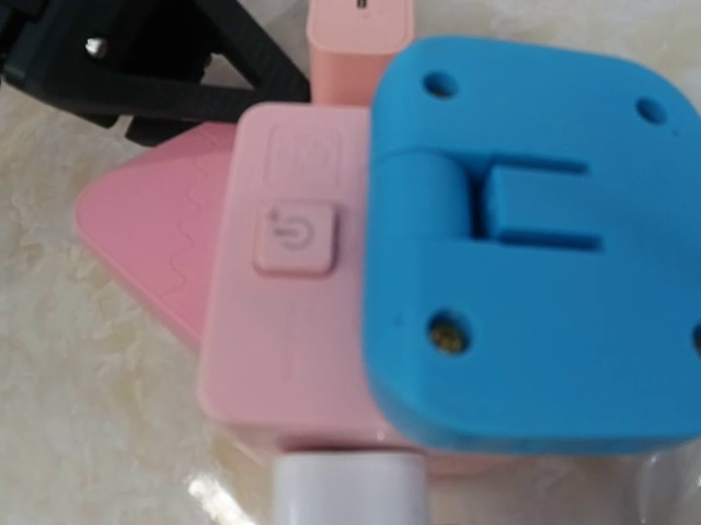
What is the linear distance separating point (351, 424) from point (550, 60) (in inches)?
2.51

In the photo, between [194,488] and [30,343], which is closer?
[194,488]

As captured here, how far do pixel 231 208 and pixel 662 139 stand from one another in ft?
0.22

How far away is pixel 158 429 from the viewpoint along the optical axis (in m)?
0.20

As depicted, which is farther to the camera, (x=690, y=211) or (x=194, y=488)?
(x=194, y=488)

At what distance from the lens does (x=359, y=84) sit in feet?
0.47

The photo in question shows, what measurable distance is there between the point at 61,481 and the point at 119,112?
0.16 meters

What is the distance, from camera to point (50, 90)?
0.14 meters

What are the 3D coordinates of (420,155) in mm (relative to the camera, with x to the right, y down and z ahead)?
(10, -15, 76)

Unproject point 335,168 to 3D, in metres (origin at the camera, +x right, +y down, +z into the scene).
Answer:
(-0.002, -0.015, 0.091)

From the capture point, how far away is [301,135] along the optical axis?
94 millimetres

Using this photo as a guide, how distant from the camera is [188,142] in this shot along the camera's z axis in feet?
0.55

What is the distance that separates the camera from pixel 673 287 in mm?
66

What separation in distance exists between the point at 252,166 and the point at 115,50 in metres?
0.10

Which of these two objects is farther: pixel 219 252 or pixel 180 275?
pixel 180 275

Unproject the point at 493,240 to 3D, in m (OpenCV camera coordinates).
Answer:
(0.020, -0.003, 0.073)

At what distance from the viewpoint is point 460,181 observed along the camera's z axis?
0.07 m

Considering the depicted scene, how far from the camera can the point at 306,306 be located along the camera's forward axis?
0.266 ft

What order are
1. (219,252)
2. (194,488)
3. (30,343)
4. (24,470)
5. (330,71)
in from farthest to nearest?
(30,343)
(24,470)
(194,488)
(330,71)
(219,252)

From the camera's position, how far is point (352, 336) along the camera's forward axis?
0.259 ft

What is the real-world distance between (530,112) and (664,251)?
0.03 m

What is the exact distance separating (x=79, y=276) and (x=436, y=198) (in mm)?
230

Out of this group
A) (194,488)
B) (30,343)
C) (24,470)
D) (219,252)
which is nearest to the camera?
(219,252)
